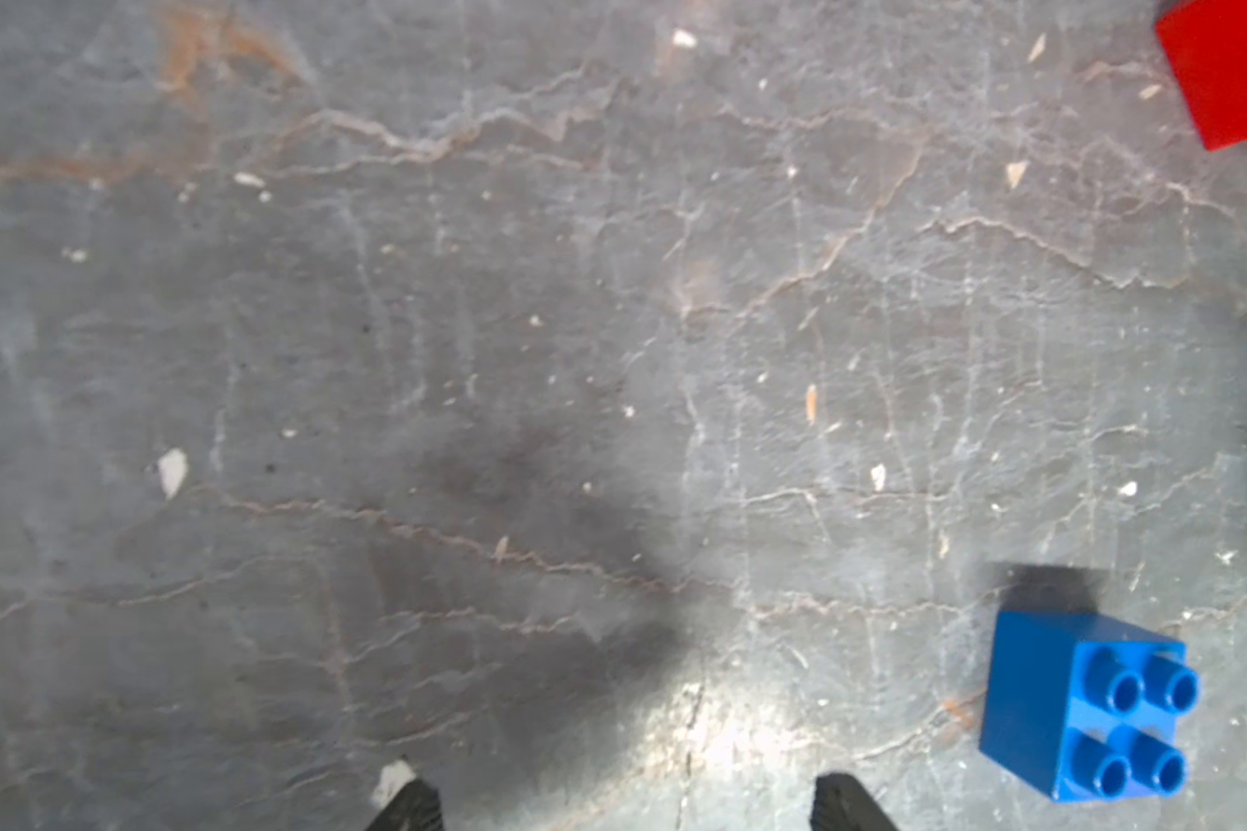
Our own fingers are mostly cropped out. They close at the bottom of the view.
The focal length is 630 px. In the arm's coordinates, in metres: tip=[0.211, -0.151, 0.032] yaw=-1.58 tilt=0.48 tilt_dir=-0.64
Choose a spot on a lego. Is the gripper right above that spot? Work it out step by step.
Lego: at (1091, 683)
Going straight down, the gripper lands at: (583, 743)
Error right in the picture ≈ 0.100 m
Error up in the picture ≈ 0.007 m
Picture right, in the arm's axes = (cos(yaw), sin(yaw)) = (cos(-1.58), sin(-1.58)) = (-0.009, -1.000)
Picture up, in the arm's axes = (-sin(yaw), cos(yaw)) = (1.000, -0.009)
Move = error right · picture right + error up · picture up = 0.100 · (-0.009, -1.000) + 0.007 · (1.000, -0.009) = (0.006, -0.100) m
Target = tip + move = (0.211, -0.151) + (0.006, -0.100) = (0.217, -0.251) m
Distance to move = √(0.006² + (-0.100)²) = 0.100 m
Lined up (within 0.02 m)? 0.100 ≥ 0.02, so no
